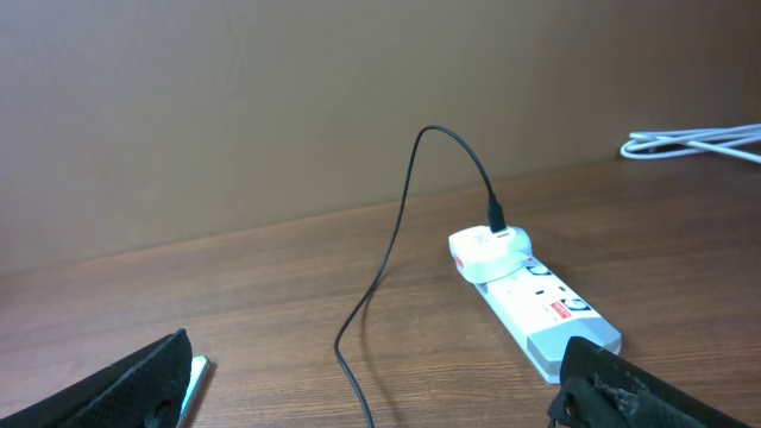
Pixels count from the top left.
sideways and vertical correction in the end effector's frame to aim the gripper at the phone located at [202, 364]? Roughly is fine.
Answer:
0.17 m to the left; 0.22 m down.
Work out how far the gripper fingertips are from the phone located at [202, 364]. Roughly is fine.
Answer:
0.34 m.
